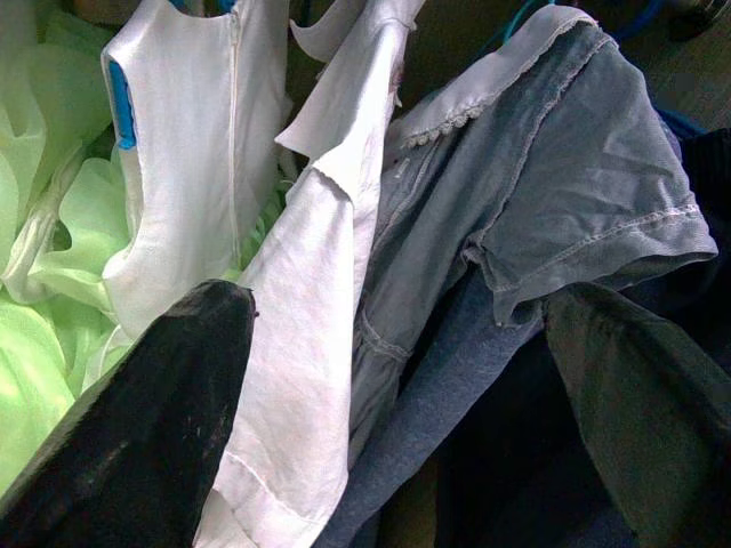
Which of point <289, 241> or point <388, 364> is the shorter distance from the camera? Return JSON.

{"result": "point <289, 241>"}

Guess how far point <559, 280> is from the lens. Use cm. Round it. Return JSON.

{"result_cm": 23}

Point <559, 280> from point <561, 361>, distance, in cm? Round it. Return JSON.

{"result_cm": 14}

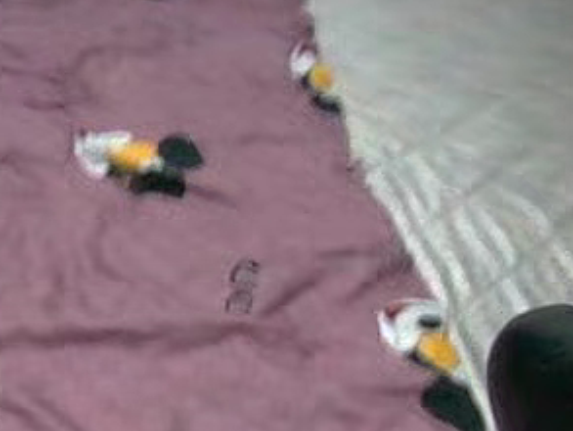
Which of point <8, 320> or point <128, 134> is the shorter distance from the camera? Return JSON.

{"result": "point <8, 320>"}

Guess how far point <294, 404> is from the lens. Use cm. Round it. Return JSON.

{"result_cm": 50}

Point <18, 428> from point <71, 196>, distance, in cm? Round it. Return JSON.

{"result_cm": 26}

